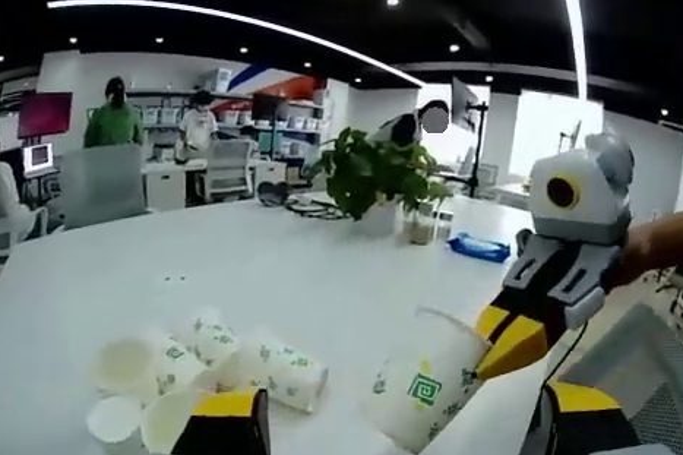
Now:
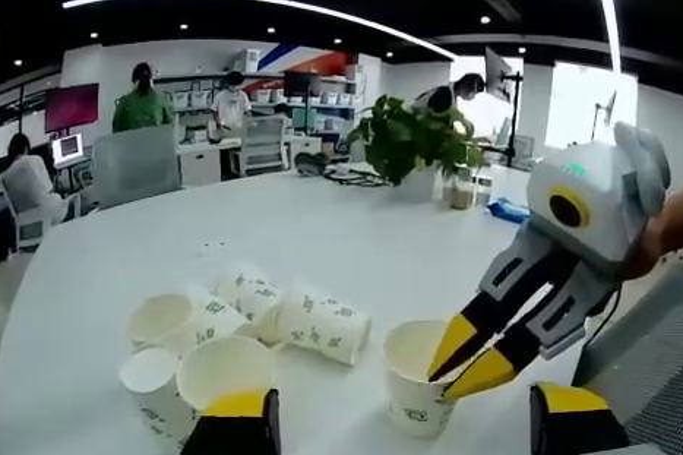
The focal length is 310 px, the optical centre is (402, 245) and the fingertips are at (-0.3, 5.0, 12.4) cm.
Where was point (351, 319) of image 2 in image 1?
[308, 369]
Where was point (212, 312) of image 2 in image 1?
[172, 358]
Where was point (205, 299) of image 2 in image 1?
[165, 344]
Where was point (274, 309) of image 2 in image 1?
[232, 356]
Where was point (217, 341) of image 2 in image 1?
[176, 394]
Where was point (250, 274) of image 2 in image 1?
[209, 318]
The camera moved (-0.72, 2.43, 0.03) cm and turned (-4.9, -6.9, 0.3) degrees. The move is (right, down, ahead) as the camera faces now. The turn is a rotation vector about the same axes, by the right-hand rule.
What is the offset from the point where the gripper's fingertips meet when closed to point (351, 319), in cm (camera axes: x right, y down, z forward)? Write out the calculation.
Match in image 1: (308, 369)
Lens distortion: too large to triangulate
Estimated depth ≈ 28.4 cm
Right of the camera ≈ -4.8 cm
Down from the camera ≈ 7.0 cm
Offset = (right, down, depth) − fingertips = (-4.8, 7.0, 28.4) − (-0.3, 5.0, 12.4) = (-4.5, 2.0, 16.0) cm
Would the fingertips close on that exact spot? no
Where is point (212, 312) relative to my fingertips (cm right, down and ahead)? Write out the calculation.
Match in image 1: (172, 358)
Lens distortion: too large to triangulate
Estimated depth ≈ 25.2 cm
Right of the camera ≈ -18.2 cm
Down from the camera ≈ 6.4 cm
Offset = (right, down, depth) − fingertips = (-18.2, 6.4, 25.2) − (-0.3, 5.0, 12.4) = (-17.9, 1.4, 12.8) cm
Would the fingertips close on that exact spot? no
